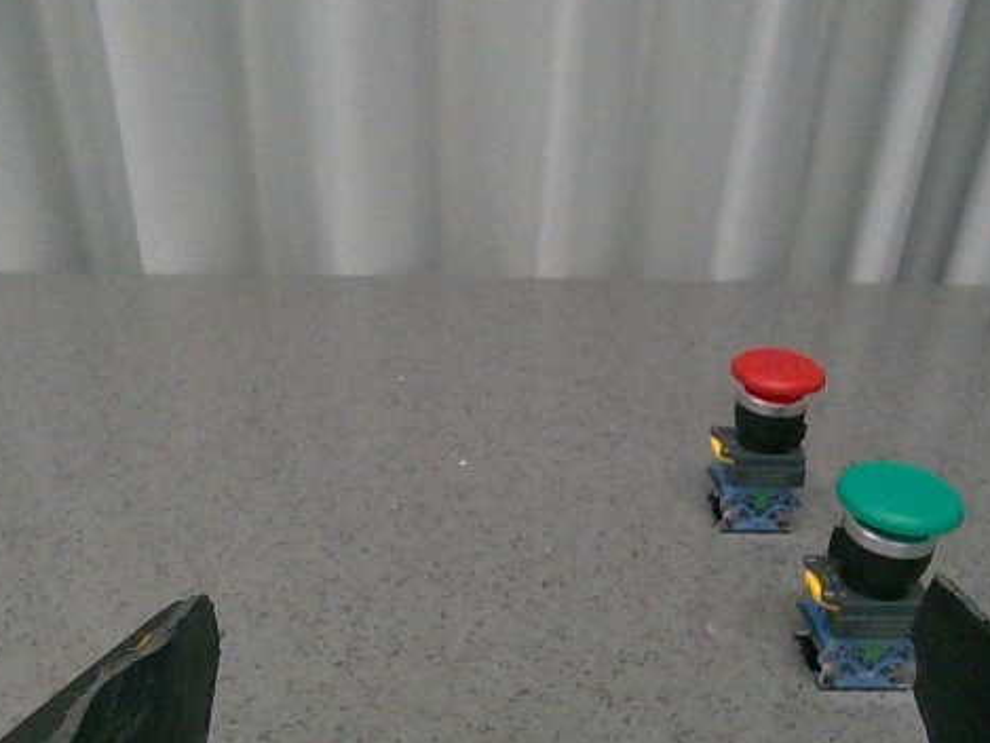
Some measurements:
<question>Which side of centre, left or right, is the only one the red-capped push button located at (773, 374) is absent from?</question>
<answer>left</answer>
<question>To push the green-capped push button located at (904, 501) out of the shot without it ever being centred, should the camera turn right or left?</question>
<answer>left</answer>
